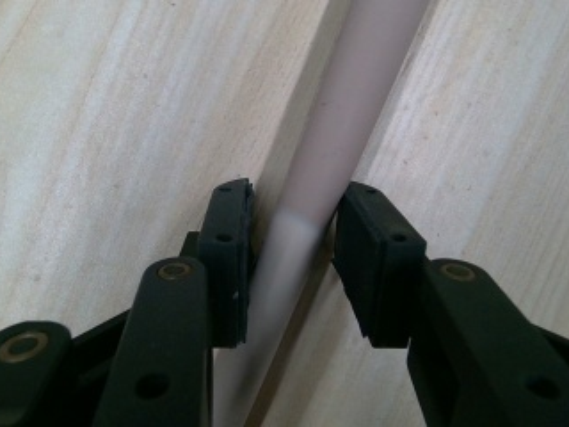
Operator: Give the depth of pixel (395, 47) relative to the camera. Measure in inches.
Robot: About 3.3in
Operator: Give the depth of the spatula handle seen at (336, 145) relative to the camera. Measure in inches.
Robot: About 3.5in
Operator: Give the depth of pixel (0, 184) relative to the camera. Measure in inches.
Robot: About 4.3in
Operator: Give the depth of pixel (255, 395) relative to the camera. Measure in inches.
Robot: About 3.9in
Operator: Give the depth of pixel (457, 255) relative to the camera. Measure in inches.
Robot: About 4.8in
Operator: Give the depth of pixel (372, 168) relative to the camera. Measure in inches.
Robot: About 4.7in
